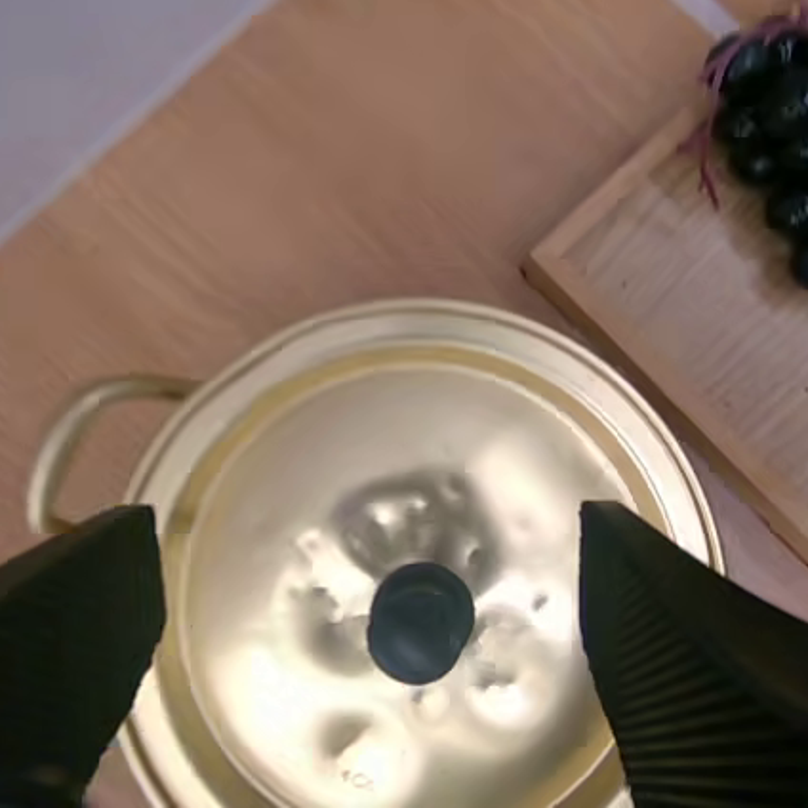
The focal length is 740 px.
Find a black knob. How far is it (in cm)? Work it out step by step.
Pixel: (418, 622)
Opposite edges: (420, 563), (420, 685)
Span in the image = 685 - 563 = 122 px
Real span ≈ 3.1 cm
Distance from the camera = focal length · real span / span in the image = 740 · 3.1 / 122 = 18.8 cm
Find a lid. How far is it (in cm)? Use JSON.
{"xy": [492, 464], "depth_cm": 20.8}
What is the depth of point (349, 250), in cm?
28.7
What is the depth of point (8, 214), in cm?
28.1
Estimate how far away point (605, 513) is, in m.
0.11
